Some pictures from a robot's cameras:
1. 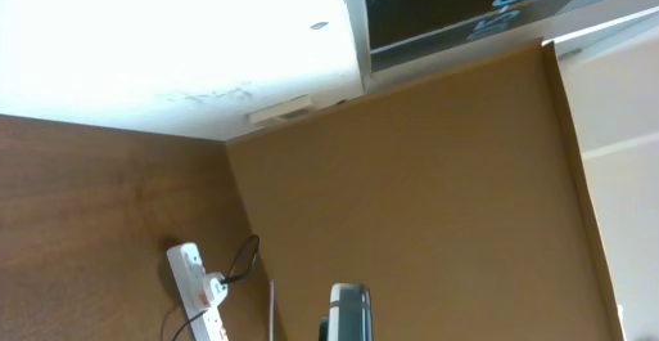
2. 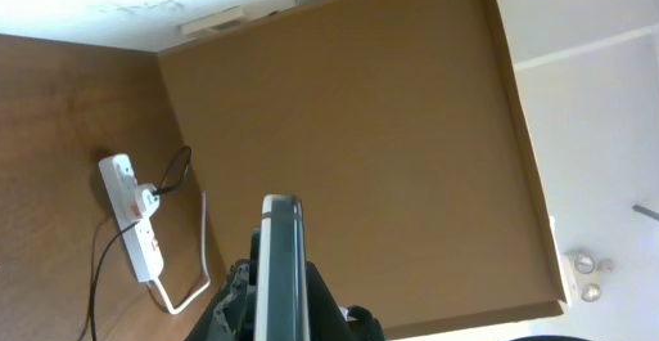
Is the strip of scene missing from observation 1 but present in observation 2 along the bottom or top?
bottom
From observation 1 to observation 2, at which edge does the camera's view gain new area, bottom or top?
bottom
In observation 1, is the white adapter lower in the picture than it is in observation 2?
yes
